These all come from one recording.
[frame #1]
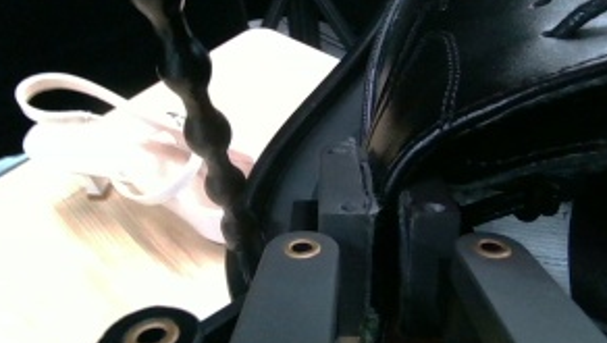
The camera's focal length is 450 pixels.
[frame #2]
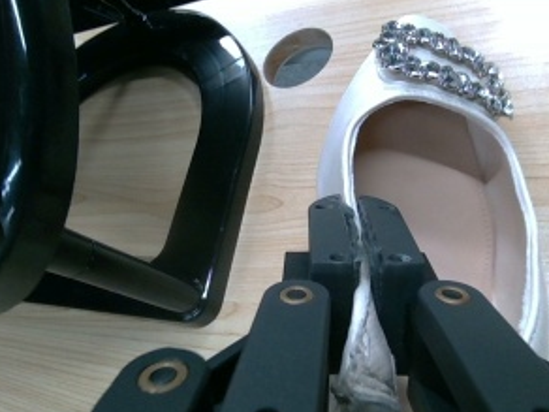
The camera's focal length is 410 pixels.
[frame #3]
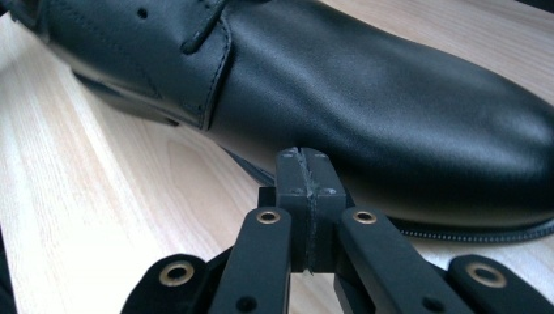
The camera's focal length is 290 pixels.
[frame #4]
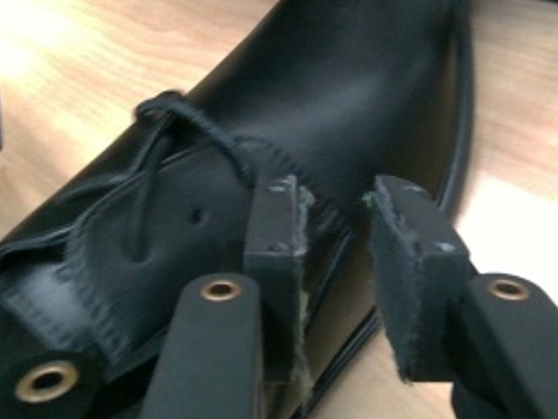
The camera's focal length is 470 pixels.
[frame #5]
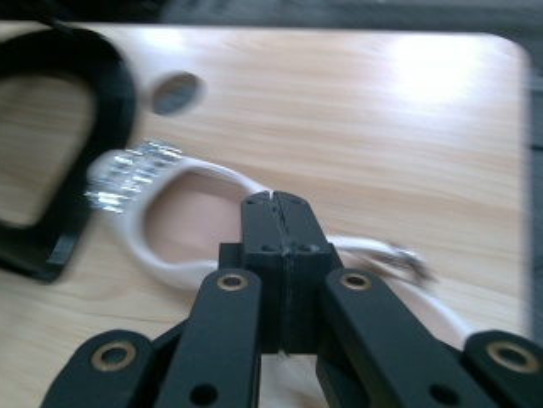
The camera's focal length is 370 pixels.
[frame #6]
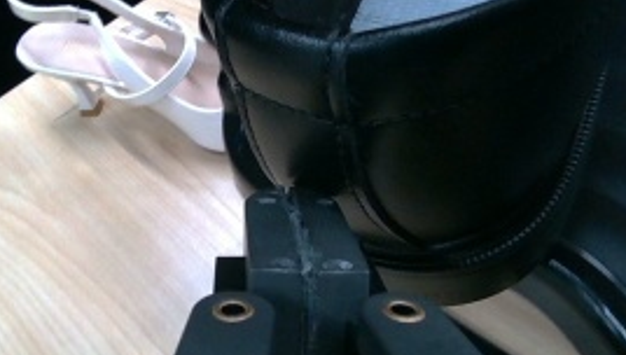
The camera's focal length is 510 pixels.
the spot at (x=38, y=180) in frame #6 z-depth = 34 cm
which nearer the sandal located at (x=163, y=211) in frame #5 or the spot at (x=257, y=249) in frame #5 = the spot at (x=257, y=249) in frame #5
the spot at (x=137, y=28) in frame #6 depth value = 34 cm
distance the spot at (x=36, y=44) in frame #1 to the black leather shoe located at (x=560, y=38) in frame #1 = 103 cm
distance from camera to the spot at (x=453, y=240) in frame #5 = 21 cm
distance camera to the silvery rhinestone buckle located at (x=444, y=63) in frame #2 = 15 cm
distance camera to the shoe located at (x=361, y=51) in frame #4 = 16 cm
